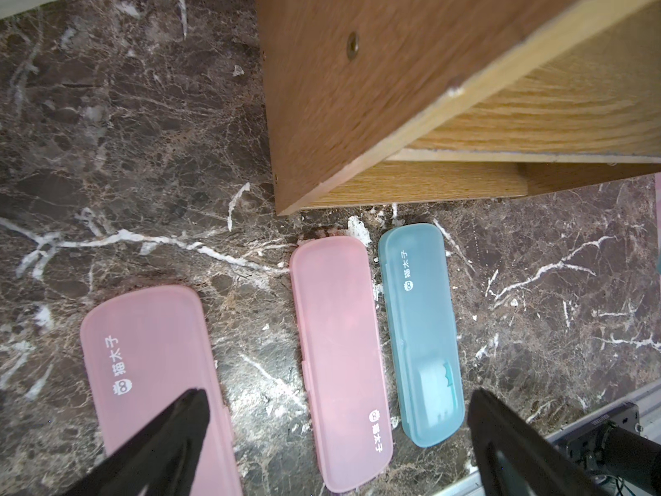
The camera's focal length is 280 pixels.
- Which sits in front relative to the camera, pixel x=535, y=29 or pixel x=75, y=56?
- pixel x=535, y=29
- Let me know the depth of pixel x=214, y=327. Answer in centimeters.
- 23.3 cm
- Distance of pixel x=212, y=218 from the lens? Answer in centimeters.
- 23.3 cm
- Give me the depth of pixel x=298, y=222. Answer in centimeters.
- 25.9 cm
- What's the spatial distance between pixel x=298, y=222 and pixel x=535, y=29? Answer in centimeters.
- 22.4 cm
- How far does the camera sit from pixel x=211, y=203? Answer in centimeters.
- 23.3 cm
- Range to pixel x=43, y=137? Answer in centimeters.
- 19.6 cm
